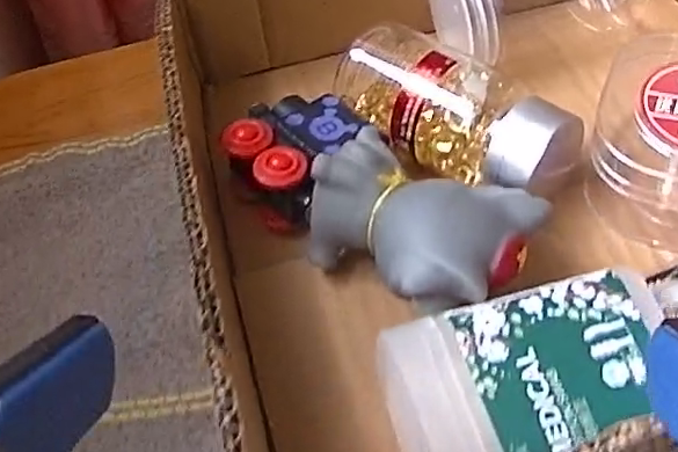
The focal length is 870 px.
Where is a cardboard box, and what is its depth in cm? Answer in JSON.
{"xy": [290, 335], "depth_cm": 29.2}
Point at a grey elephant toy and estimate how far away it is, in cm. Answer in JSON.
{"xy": [445, 241], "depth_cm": 26.4}
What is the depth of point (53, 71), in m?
0.44
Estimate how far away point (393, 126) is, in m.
0.33
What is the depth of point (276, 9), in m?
0.38
